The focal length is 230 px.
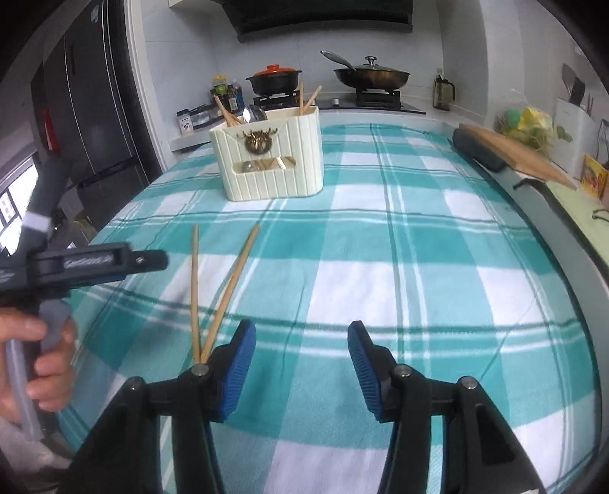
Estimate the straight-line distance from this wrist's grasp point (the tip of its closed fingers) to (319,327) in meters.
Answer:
0.065

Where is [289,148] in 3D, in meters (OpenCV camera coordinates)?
(-0.014, -0.158, 0.296)

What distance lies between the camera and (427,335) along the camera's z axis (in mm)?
168

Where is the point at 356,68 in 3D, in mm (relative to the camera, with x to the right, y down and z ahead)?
(210, -723, 624)

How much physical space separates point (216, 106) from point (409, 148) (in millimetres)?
929

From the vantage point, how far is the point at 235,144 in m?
0.297

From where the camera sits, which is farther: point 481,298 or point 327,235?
point 327,235

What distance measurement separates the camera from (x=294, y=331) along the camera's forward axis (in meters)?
0.190

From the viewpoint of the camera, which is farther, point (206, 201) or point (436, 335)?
point (206, 201)

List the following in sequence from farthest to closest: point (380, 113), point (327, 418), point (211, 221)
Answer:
1. point (380, 113)
2. point (211, 221)
3. point (327, 418)

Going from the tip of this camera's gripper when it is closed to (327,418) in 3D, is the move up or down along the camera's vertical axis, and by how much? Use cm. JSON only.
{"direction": "down", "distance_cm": 7.1}

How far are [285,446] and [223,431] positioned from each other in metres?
0.047

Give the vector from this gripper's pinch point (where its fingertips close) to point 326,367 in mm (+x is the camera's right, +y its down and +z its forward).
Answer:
(19, 43, 34)

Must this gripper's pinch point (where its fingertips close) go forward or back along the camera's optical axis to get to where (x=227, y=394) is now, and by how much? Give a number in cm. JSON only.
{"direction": "back", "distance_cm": 5.9}

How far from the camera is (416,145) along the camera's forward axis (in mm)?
509

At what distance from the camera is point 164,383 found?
0.228 feet

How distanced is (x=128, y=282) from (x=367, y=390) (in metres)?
0.321

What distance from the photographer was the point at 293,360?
17.1cm

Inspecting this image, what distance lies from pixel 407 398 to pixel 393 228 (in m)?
0.241

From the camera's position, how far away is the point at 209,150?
68.0cm

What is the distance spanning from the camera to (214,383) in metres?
0.071

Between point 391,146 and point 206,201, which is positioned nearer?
point 206,201

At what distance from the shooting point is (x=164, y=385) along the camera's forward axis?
69mm

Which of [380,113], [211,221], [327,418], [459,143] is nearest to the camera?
[327,418]

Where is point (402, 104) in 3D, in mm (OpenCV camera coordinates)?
(455, -705, 789)

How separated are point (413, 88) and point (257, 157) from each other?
1197mm

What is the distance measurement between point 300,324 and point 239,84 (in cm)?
141.7
